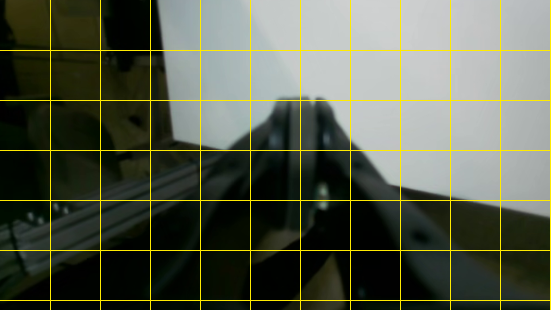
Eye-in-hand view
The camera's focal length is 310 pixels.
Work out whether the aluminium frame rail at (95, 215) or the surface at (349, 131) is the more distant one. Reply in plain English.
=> I'd go with the aluminium frame rail at (95, 215).
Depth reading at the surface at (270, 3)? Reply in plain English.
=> That's 19.9 cm.
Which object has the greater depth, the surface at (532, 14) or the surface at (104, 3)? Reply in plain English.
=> The surface at (104, 3) is more distant.
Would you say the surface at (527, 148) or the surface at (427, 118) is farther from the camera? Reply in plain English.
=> That's the surface at (427, 118).
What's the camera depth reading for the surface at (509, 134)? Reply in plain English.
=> About 13.7 cm from the camera.
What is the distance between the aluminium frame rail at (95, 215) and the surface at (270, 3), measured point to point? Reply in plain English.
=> Straight line: 45.5 cm.
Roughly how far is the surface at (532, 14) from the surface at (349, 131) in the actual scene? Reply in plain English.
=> It comes to 10.3 cm.
